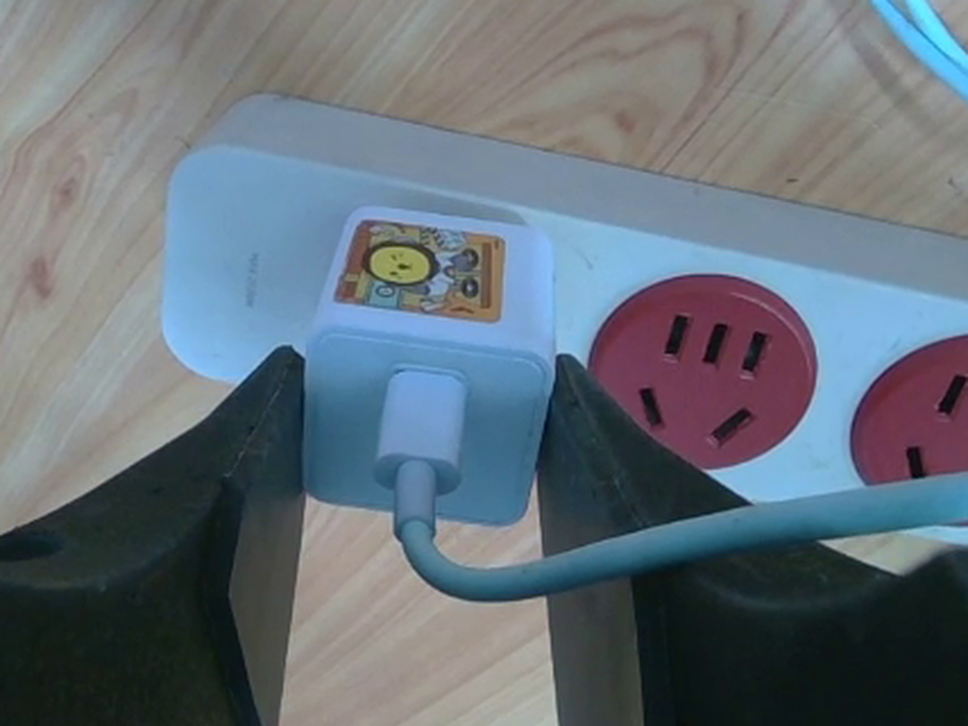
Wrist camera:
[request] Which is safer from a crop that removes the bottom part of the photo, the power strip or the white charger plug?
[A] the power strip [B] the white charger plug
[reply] [A] the power strip
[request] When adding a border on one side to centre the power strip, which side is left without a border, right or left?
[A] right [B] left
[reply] [A] right
